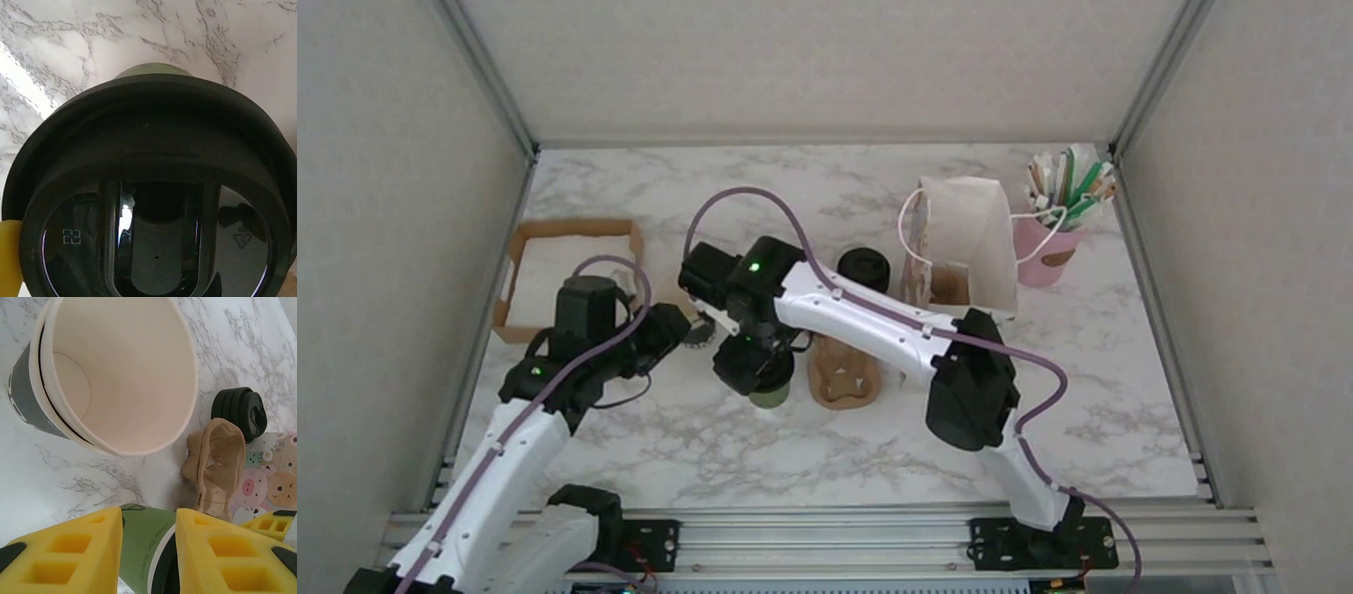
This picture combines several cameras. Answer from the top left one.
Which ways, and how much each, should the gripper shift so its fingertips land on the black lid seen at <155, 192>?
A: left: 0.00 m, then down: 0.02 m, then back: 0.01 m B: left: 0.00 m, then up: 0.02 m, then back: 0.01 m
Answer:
B
